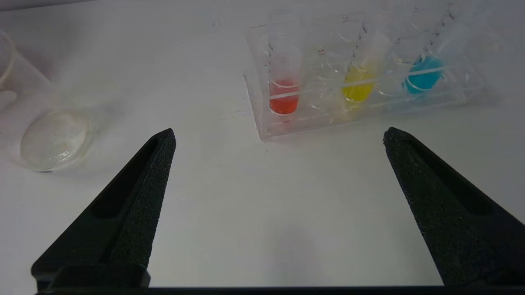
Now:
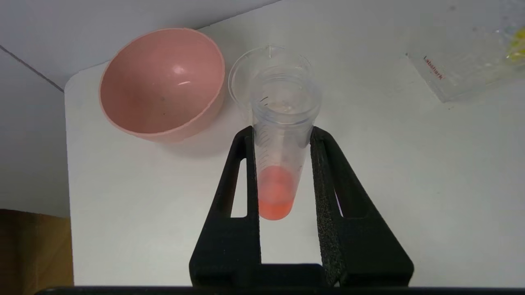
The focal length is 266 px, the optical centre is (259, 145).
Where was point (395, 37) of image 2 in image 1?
[242, 57]
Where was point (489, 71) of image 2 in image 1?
[325, 113]
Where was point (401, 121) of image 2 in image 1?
[207, 155]
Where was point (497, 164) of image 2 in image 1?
[296, 227]
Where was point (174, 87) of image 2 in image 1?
out of view
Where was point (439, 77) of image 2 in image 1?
[269, 110]
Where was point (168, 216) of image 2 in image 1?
out of view
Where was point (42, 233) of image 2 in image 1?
out of view
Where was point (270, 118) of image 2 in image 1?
moved
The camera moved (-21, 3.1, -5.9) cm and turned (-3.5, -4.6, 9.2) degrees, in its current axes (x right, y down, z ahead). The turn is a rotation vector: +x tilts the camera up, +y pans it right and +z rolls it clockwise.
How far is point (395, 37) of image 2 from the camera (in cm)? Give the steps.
In image 1: (242, 57)
Lens distortion: small
Corrected for the turn = (242, 57) rotated by (3.5, 4.6, -9.2) degrees = (248, 41)
Parallax in x = 248 - 395 = -147 px
Pixels from centre = 248 - 259 = -11 px
Depth = (focal length * move right - pixels from centre * move ahead) / parallax = (266 * (-21) - (-11) * (-5.9)) / (-147) = (-5586 - 64.9) / (-147) = -5650.9 / (-147) = 38.4 cm
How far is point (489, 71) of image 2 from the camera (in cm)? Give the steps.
In image 1: (325, 113)
Lens distortion: small
Corrected for the turn = (325, 113) rotated by (3.5, 4.6, -9.2) degrees = (341, 83)
Parallax in x = 341 - 489 = -148 px
Pixels from centre = 341 - 259 = 82 px
Depth = (focal length * move right - pixels from centre * move ahead) / parallax = (266 * (-21) - 82 * (-5.9)) / (-148) = (-5586 - (-483.8)) / (-148) = -5102.2 / (-148) = 34.5 cm
